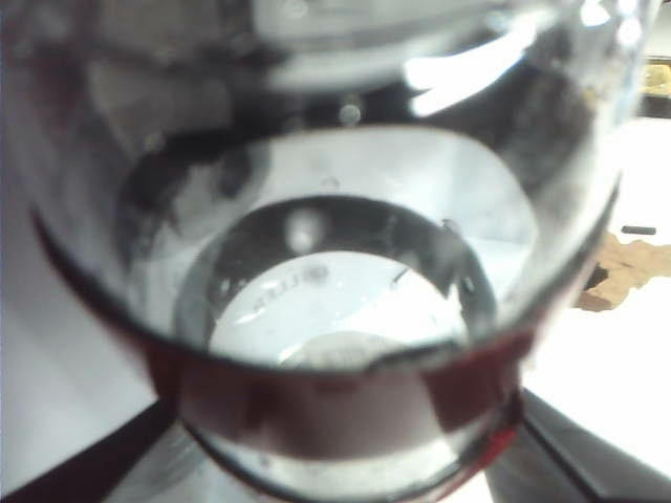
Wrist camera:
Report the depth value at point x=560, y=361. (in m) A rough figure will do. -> 0.21 m
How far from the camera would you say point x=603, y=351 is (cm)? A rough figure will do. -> 21 cm
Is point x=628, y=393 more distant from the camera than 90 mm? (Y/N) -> Y
